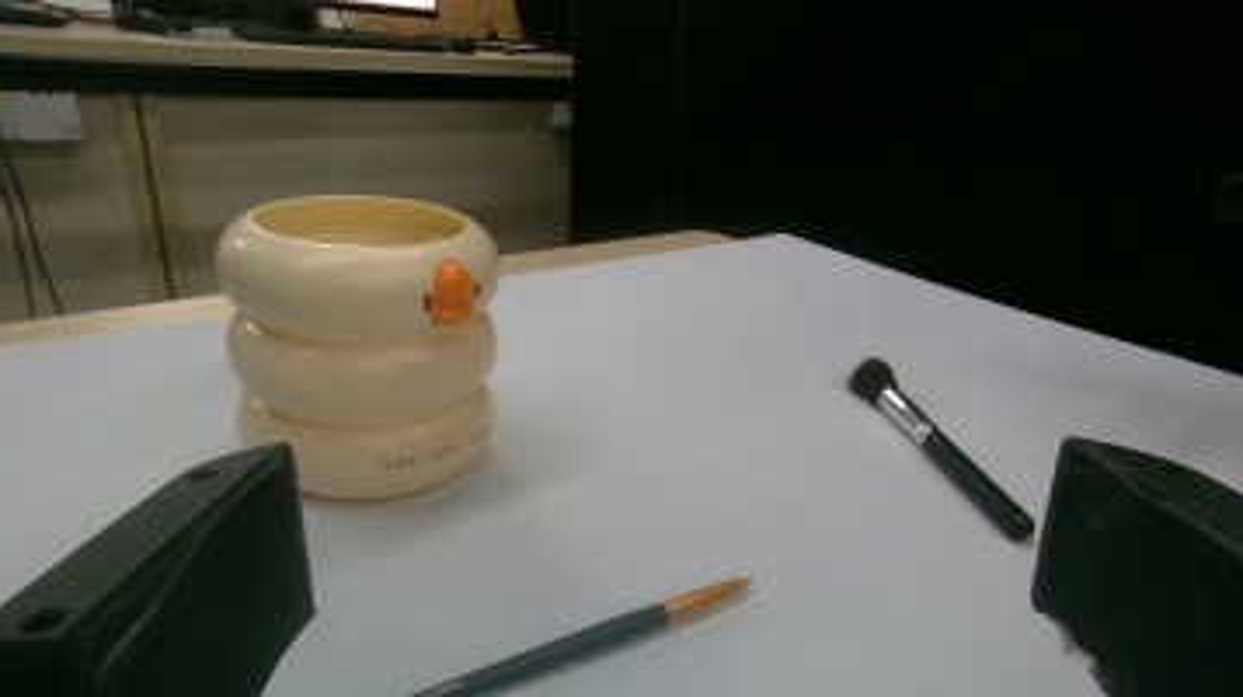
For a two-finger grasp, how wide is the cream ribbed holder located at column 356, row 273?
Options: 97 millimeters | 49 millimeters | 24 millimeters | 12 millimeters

97 millimeters

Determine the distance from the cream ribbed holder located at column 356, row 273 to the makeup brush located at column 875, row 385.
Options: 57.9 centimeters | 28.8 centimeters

28.8 centimeters

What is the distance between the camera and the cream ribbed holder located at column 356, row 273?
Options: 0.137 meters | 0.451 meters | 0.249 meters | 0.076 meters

0.249 meters

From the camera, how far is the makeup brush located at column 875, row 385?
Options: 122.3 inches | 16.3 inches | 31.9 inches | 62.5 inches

16.3 inches

